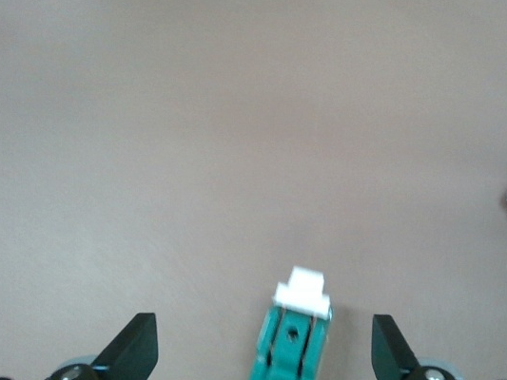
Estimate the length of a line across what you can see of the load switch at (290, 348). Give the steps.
Physical size ~ 4.2 cm
Endpoints: (258, 340), (320, 357)
Apparent size = sqrt((320 - 258)**2 + (357 - 340)**2) = 64 px
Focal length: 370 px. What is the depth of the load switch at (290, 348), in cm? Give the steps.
Distance = focal length * physical size / apparent size = 370 * 4.2 / 64 = 24.3 cm
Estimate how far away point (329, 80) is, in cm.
41.8
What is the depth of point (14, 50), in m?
0.50
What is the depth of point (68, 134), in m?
0.41
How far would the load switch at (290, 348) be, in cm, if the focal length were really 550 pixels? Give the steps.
Distance = focal length * physical size / apparent size = 550 * 4.2 / 64 = 36.1 cm
